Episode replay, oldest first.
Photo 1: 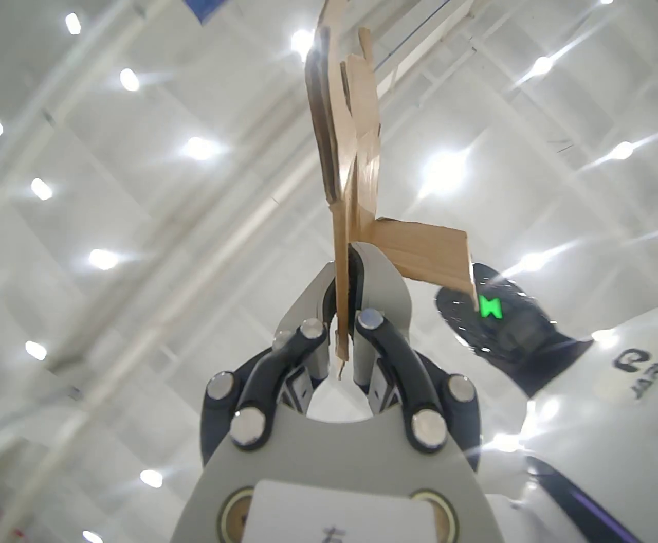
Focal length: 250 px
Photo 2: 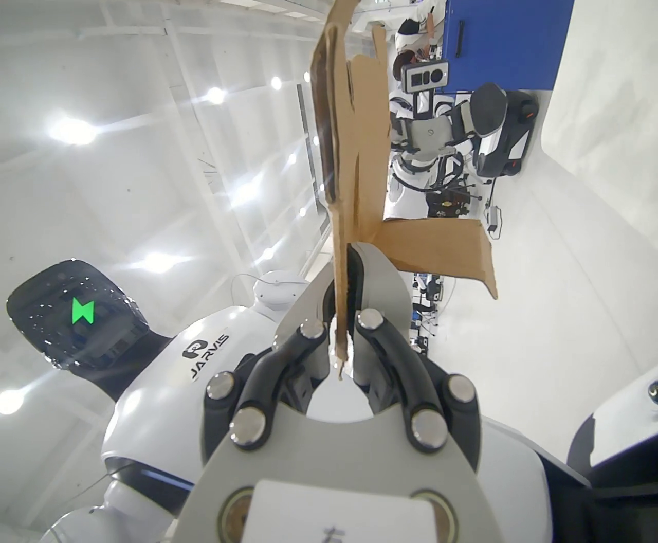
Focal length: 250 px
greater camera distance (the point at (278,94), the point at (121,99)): point at (278,94)
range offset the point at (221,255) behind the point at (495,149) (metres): 3.07
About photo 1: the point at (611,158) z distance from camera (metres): 3.01
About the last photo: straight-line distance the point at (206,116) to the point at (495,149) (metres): 4.78
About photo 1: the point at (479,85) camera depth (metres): 2.98
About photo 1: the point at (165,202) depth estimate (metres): 3.20
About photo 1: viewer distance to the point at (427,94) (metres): 2.98
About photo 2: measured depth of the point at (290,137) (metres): 6.38
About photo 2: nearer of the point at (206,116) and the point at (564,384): point at (564,384)
